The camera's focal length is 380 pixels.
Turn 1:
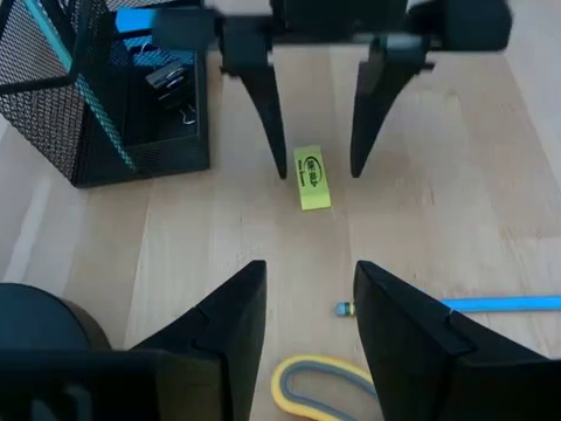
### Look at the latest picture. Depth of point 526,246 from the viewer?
It's 0.233 m away.

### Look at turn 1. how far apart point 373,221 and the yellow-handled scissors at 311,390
Close to 0.111 m.

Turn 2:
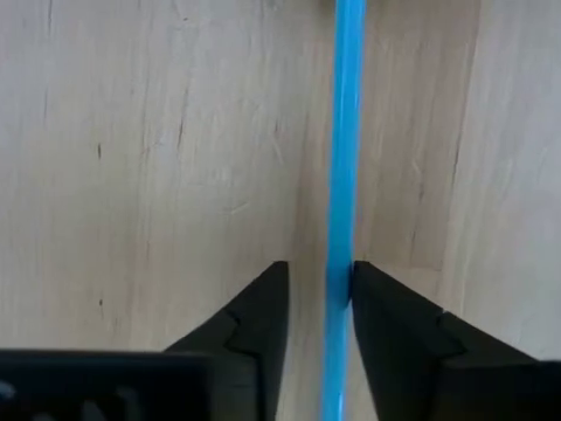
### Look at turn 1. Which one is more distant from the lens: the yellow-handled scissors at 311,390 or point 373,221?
Point 373,221 is more distant.

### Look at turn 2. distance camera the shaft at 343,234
0.110 m.

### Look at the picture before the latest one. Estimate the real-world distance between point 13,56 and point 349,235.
Around 0.232 m.

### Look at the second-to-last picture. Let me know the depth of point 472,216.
That's 0.246 m.

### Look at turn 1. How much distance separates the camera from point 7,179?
Around 0.296 m.

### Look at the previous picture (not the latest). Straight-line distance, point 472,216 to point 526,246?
About 0.035 m apart.

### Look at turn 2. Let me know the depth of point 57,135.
Approximately 0.110 m.

